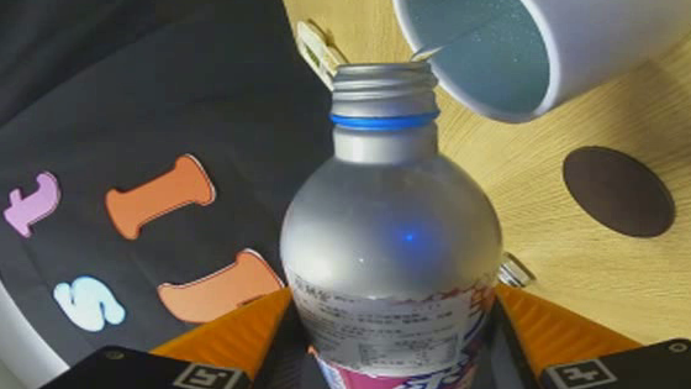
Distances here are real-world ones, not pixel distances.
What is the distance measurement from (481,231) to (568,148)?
140 millimetres

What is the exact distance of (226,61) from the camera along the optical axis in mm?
678

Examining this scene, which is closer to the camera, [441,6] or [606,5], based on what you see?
[606,5]

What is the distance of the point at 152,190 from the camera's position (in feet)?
2.159

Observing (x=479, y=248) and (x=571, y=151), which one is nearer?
(x=479, y=248)

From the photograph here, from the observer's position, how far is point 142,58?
65.8cm

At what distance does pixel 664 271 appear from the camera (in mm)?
177

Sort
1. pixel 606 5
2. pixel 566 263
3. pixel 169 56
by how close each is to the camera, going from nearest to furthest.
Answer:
pixel 606 5
pixel 566 263
pixel 169 56

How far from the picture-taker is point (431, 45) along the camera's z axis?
0.117 metres

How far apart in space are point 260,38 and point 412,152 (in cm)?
69.4

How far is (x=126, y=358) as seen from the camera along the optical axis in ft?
0.267

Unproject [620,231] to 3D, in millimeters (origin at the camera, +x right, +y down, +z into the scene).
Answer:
(157, 30, 195)

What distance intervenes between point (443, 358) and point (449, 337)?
1.0 cm

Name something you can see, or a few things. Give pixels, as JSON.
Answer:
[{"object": "black cloth wall", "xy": [77, 22]}, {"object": "small metal clip", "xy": [320, 52]}]

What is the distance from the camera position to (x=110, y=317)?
631 mm

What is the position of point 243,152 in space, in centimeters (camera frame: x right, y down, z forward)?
(-17.6, -8.0, 67.9)

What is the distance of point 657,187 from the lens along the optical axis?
0.151 metres

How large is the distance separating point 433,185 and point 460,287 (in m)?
0.029
